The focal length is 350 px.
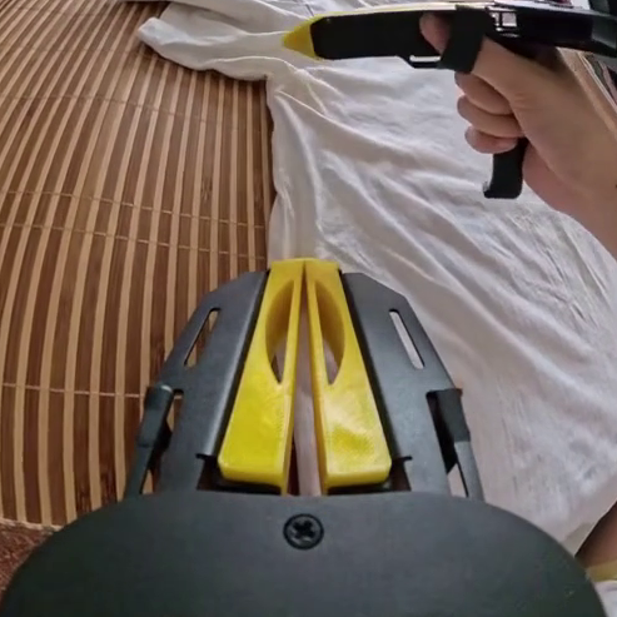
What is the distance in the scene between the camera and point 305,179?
10.49 inches

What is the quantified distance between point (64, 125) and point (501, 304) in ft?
1.30

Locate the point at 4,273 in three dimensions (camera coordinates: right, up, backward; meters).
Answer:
(-0.179, 0.015, -0.162)

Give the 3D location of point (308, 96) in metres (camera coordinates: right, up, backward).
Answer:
(0.001, 0.202, -0.300)

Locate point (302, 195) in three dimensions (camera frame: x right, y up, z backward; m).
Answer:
(-0.005, 0.086, -0.261)

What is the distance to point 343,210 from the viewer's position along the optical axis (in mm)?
272

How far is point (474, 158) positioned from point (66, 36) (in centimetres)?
45.0

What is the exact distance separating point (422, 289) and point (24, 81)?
37.5 cm

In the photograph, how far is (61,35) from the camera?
21.8 centimetres

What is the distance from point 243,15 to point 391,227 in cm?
29.4

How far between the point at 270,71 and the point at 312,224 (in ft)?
0.57

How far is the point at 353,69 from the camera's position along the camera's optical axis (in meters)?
0.33

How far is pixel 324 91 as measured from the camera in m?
0.31

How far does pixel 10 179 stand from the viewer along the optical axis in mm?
174

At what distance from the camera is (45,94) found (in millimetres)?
199

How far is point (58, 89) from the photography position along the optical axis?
0.20m

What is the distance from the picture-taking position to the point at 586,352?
0.33 m
